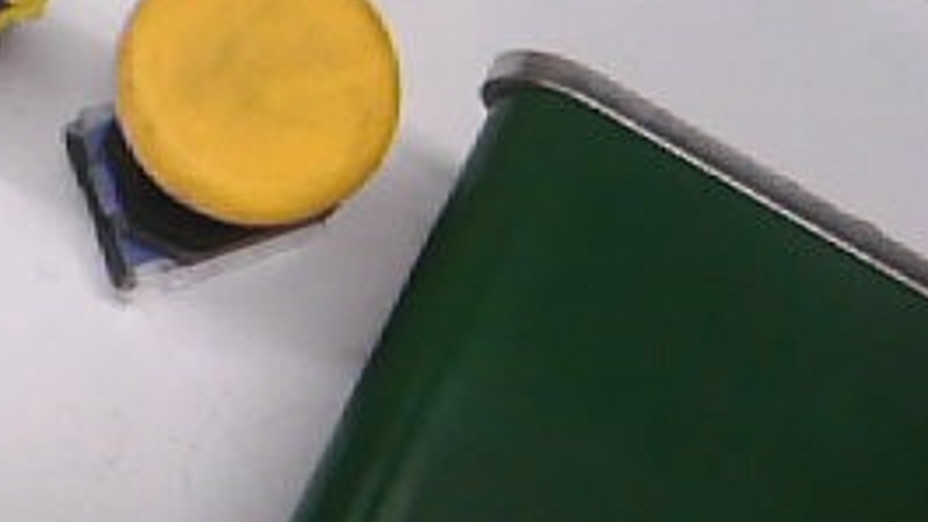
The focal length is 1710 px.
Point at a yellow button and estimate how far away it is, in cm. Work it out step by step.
Position in the image: (253, 57)
Opposite edges: (117, 87), (397, 87)
Size in pixels = 397 - 117 = 280 px
True size ≈ 3.7 cm
Distance = focal length * true size / size in pixels = 1710 * 3.7 / 280 = 22.6 cm
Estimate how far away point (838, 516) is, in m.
0.234
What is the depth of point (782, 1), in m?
0.330
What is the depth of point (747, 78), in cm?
32.3
